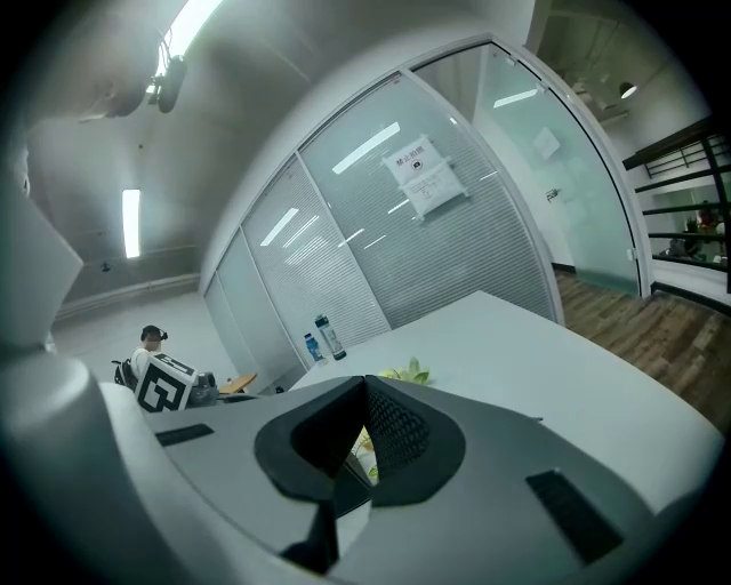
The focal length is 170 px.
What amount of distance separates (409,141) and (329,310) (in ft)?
4.60

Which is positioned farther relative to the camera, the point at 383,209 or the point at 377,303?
the point at 377,303

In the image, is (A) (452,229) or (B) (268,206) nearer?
(A) (452,229)

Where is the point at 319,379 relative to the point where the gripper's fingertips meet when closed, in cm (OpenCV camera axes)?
(-20.7, 35.7, 62.4)

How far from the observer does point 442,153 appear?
0.85m

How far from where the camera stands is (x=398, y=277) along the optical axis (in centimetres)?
114.9

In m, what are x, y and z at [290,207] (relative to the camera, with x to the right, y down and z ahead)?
(-0.675, -0.756, 1.392)

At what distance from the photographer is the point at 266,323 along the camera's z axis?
1895 mm

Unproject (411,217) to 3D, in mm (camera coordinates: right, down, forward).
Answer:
(293, -467, 1026)

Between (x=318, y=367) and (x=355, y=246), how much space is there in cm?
84.5

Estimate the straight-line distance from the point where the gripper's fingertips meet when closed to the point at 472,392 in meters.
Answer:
0.30

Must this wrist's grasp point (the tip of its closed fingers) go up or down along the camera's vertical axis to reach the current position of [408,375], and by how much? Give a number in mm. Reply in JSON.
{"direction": "down", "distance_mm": 134}

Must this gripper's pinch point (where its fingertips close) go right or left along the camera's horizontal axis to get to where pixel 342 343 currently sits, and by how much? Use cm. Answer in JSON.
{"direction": "left", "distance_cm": 19.8}

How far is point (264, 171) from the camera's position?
1455mm

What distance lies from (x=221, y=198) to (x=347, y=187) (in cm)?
213.5

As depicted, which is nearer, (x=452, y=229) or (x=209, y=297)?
(x=452, y=229)

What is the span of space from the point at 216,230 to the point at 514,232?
342.3 centimetres

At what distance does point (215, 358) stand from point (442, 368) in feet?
13.17

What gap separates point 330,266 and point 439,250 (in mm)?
808

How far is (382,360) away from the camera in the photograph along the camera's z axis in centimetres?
62.2

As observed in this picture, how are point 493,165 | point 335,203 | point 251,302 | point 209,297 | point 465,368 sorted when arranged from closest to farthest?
point 465,368 < point 493,165 < point 335,203 < point 251,302 < point 209,297

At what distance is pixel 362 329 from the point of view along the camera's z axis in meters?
1.34

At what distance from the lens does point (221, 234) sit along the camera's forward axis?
6.587ft

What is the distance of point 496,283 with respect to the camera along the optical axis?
0.91 metres

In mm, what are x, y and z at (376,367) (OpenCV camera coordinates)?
(38, 273, 585)

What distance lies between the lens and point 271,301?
1.75 metres

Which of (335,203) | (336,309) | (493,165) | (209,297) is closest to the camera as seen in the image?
(493,165)
